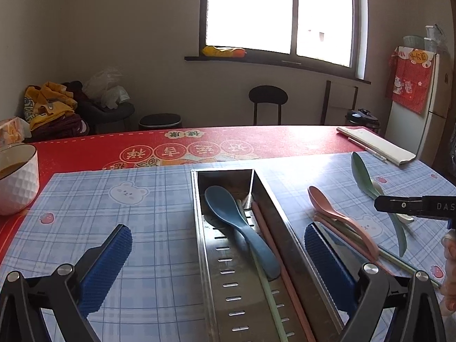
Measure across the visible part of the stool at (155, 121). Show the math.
Actual size ≈ 22.9 cm
Edge pixels: (138, 122), (181, 120)
Size in pixels = √((181 − 138)² + (122 − 120)²) = 43 px
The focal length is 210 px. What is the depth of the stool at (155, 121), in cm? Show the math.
Depth = focal length × actual size ÷ size in pixels = 210 × 22.9 ÷ 43 = 111.8 cm
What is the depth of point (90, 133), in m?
0.852
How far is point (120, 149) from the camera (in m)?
0.445
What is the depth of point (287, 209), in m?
0.286
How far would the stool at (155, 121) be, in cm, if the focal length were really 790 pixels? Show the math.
Depth = focal length × actual size ÷ size in pixels = 790 × 22.9 ÷ 43 = 420.7 cm
